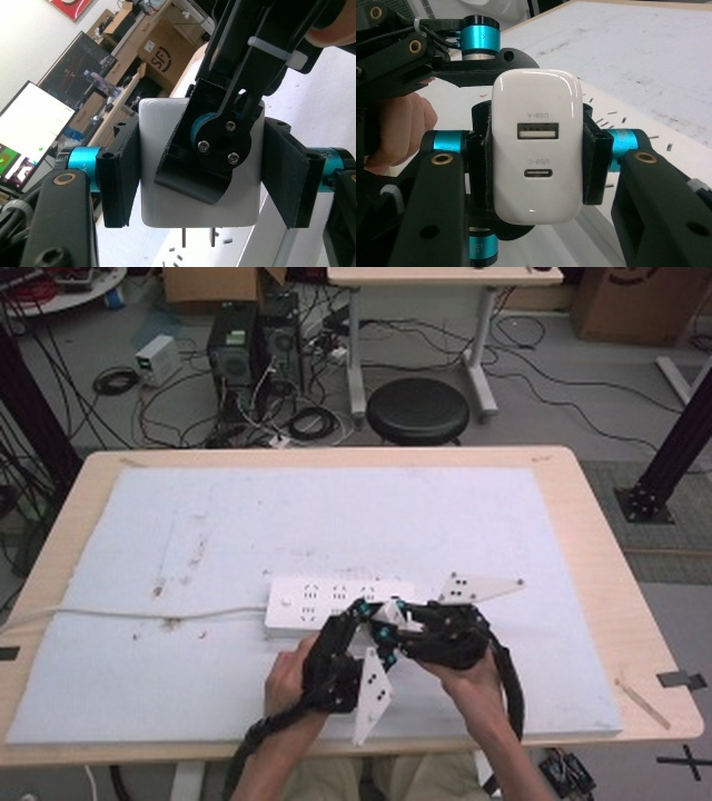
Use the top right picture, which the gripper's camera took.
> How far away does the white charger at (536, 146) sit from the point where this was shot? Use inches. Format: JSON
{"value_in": 3.4}
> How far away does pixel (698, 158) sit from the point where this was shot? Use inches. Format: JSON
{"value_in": 6.5}
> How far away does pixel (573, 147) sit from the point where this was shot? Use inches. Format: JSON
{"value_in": 3.5}
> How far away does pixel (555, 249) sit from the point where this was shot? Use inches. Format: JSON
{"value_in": 6.6}
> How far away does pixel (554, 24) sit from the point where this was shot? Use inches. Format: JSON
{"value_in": 20.5}
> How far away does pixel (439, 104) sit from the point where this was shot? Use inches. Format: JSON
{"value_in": 14.6}
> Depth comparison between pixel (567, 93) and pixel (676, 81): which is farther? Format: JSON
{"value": "pixel (676, 81)"}
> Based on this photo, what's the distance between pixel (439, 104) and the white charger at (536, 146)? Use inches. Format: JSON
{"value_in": 12.8}
